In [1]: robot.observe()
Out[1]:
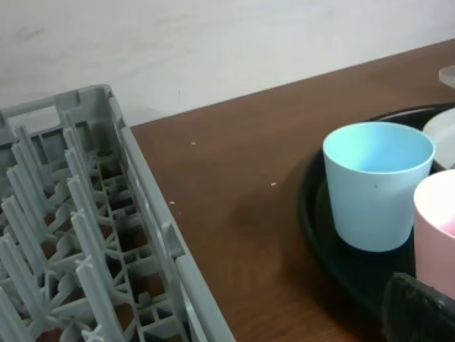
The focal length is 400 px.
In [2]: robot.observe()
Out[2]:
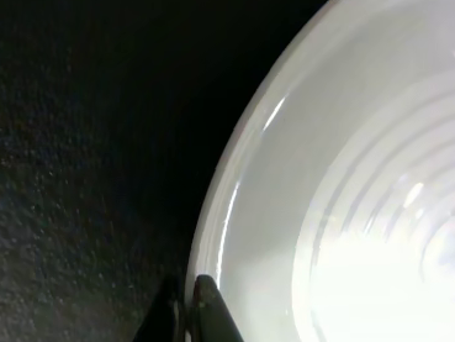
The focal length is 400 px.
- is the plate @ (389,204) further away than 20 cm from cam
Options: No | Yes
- No
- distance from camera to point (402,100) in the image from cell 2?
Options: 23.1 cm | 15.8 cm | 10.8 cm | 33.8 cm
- 10.8 cm
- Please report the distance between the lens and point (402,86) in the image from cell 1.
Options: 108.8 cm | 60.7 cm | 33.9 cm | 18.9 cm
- 60.7 cm
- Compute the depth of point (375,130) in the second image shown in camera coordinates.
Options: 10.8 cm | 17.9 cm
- 10.8 cm
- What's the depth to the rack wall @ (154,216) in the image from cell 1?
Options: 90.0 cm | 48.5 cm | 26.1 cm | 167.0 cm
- 26.1 cm
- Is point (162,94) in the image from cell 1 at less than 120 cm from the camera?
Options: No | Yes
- Yes
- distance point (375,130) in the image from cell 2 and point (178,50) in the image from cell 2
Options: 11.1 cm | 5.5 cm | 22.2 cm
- 5.5 cm
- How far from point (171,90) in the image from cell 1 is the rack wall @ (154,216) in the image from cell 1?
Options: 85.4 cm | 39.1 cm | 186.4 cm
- 39.1 cm
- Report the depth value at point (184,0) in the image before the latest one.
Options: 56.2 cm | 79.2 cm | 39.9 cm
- 56.2 cm
